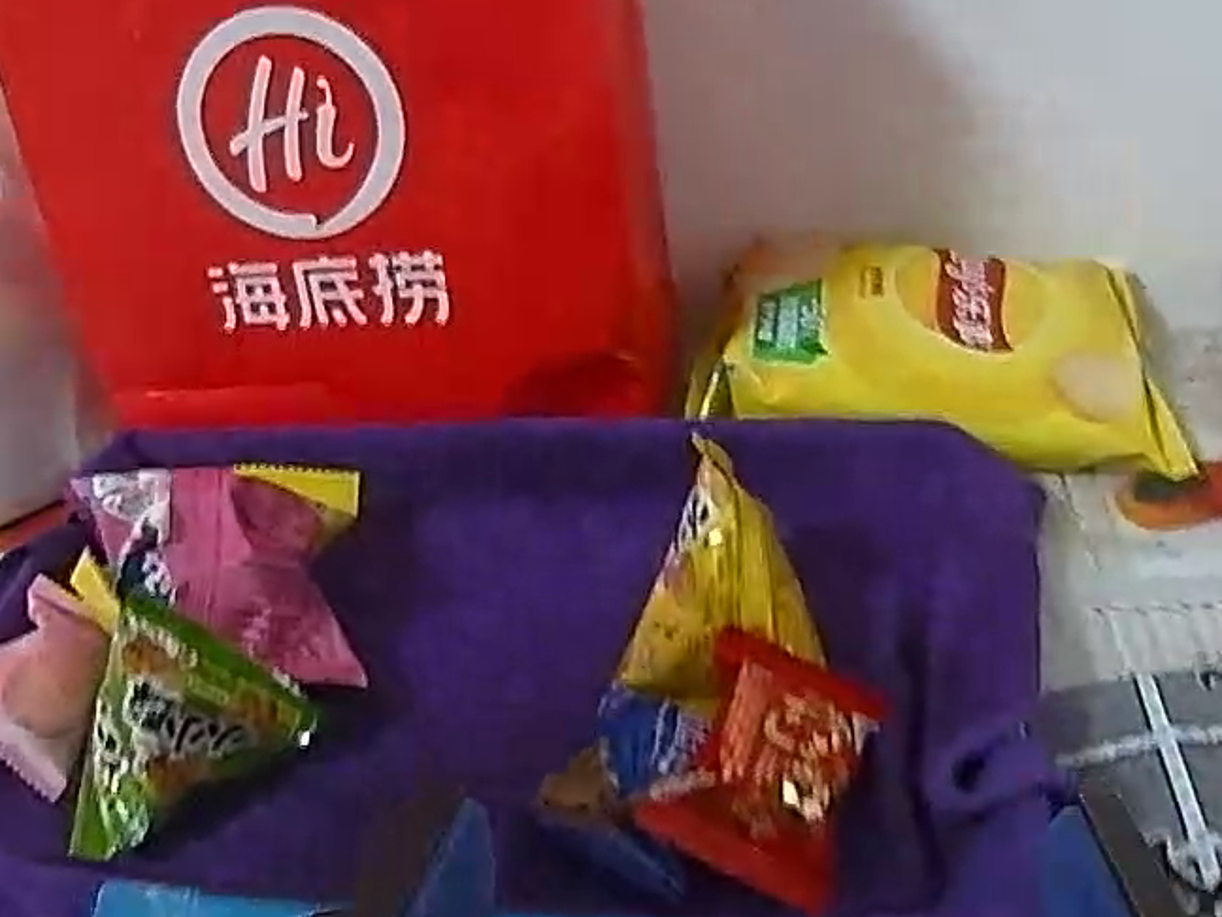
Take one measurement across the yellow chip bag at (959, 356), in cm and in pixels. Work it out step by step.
Real span: about 16.4 cm
Edges: (728, 333), (1150, 375)
Span in pixels = sqrt((1150 - 728)^2 + (375 - 333)^2) = 424 px
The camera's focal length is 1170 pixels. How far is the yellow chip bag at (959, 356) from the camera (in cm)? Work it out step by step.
Depth = focal length * real span / span in pixels = 1170 * 16.4 / 424 = 45.3 cm
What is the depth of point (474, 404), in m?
0.410
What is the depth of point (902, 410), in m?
0.417
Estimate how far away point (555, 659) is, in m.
0.363
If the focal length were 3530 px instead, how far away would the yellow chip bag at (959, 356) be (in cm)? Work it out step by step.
Depth = focal length * real span / span in pixels = 3530 * 16.4 / 424 = 136.5 cm
